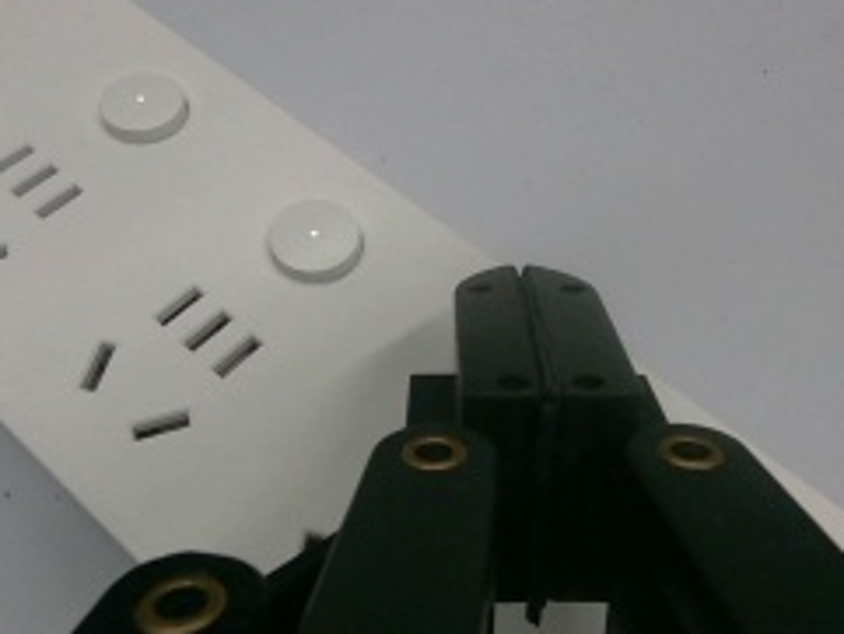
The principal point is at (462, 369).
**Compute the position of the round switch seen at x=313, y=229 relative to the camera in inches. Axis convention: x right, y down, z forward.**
-0.9, -0.9, 4.6

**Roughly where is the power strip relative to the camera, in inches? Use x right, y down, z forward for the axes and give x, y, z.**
-1.7, -0.5, 4.5

